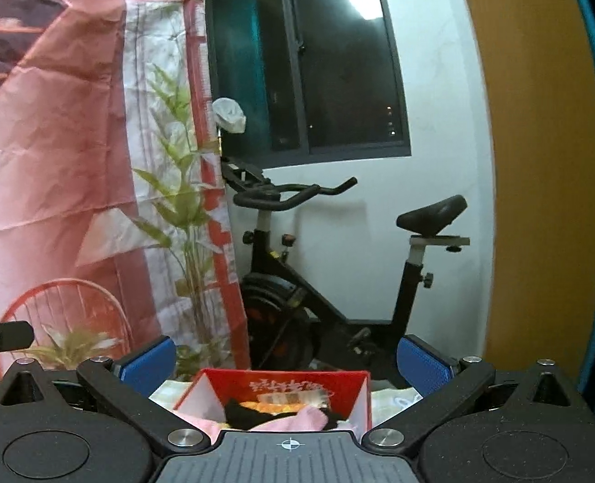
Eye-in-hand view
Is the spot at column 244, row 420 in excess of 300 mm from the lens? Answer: Yep
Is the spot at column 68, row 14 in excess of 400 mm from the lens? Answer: Yep
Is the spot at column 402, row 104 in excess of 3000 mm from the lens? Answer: Nope
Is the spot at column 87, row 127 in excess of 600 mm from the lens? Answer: Yep
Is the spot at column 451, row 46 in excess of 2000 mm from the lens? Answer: Nope
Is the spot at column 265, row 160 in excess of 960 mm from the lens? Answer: Yep
